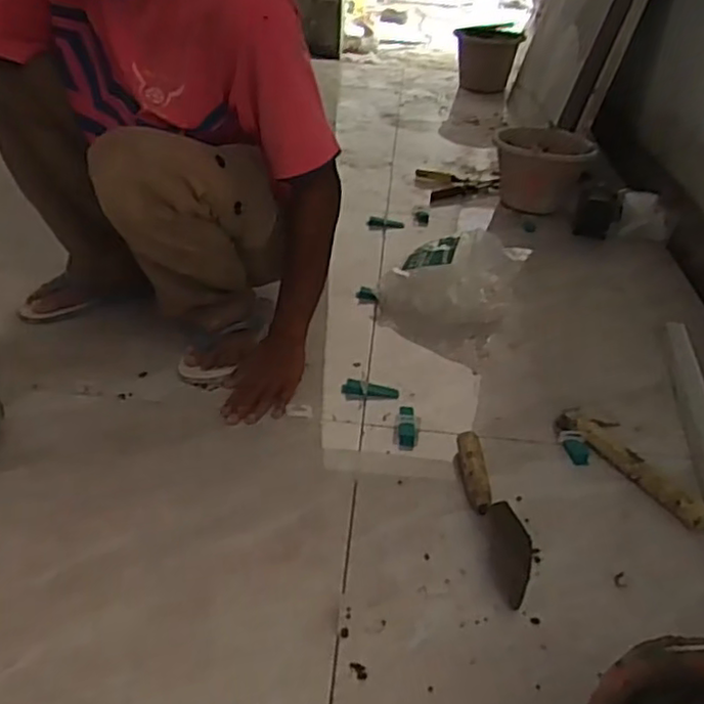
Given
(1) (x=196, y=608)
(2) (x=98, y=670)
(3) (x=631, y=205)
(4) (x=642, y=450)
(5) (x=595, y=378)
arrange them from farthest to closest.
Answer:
1. (3) (x=631, y=205)
2. (5) (x=595, y=378)
3. (4) (x=642, y=450)
4. (1) (x=196, y=608)
5. (2) (x=98, y=670)

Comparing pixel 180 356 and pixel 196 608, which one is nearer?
pixel 196 608

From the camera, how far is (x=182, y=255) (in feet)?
3.01

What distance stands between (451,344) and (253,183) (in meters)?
0.52

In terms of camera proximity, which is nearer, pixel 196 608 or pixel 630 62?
pixel 196 608

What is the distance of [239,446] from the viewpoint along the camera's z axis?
97.5 centimetres

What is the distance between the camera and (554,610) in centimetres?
78.5

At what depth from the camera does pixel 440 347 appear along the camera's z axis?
1.32 meters

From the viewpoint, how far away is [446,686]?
27.87 inches

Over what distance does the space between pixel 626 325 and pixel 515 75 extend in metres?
1.43

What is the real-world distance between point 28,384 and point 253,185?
0.46 meters

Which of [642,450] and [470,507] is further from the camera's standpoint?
[642,450]

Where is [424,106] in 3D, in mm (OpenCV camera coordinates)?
(248, -841, 2426)

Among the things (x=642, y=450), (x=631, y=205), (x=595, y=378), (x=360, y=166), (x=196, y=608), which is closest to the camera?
(x=196, y=608)

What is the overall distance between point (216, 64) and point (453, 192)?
1.01 meters

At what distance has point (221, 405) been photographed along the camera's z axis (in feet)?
3.40

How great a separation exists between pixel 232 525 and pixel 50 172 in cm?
62.8

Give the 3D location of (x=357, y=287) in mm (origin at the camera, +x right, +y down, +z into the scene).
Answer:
(11, -127, 1382)

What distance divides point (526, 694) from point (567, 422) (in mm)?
427

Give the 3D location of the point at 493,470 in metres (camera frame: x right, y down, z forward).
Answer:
(0.203, 0.169, 1.012)

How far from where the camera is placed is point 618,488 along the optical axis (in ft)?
3.10

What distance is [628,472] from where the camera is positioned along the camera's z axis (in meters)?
0.96

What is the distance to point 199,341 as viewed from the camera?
1117 millimetres
